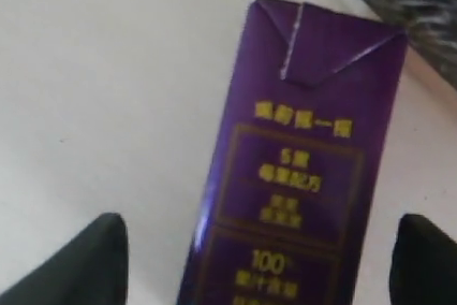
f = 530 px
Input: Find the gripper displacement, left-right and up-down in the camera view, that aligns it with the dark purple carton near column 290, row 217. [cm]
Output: right 0.5 cm / up 1.9 cm
